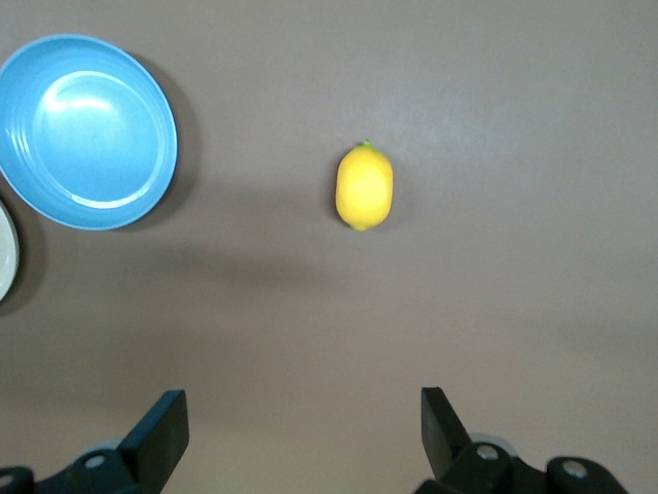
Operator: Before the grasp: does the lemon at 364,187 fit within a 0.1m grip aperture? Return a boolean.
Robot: true
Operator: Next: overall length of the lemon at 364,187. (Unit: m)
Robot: In the real world, the longest dimension of the lemon at 364,187 is about 0.091m.
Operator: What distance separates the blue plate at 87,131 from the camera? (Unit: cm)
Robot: Looking through the camera, the blue plate at 87,131 is about 43.3cm away.
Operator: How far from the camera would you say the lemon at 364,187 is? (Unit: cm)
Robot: From the viewpoint of this photo, the lemon at 364,187 is 39.1cm away.
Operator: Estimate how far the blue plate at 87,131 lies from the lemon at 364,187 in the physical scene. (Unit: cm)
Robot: The direct distance between the lemon at 364,187 and the blue plate at 87,131 works out to 31.0cm.
